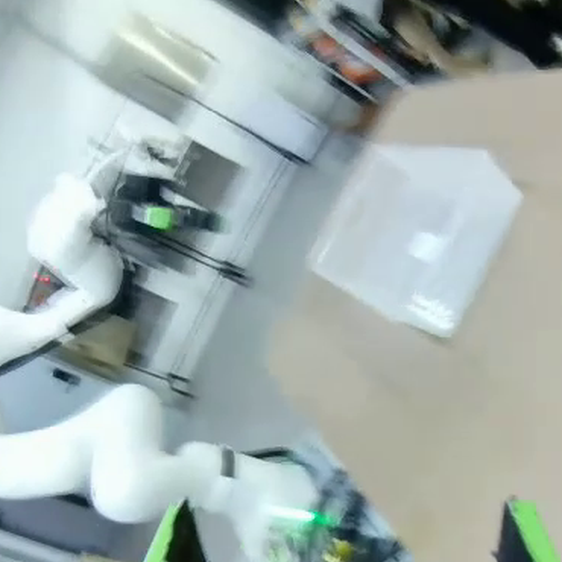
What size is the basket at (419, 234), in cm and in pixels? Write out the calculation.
True size: about 21.3 cm
Opposite edges: (373, 309), (459, 148)
Apparent size = sqrt((459 - 373)^2 + (309 - 148)^2) = 183 px
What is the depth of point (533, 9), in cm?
193.2
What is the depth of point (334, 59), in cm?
294.0
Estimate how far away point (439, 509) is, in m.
0.525
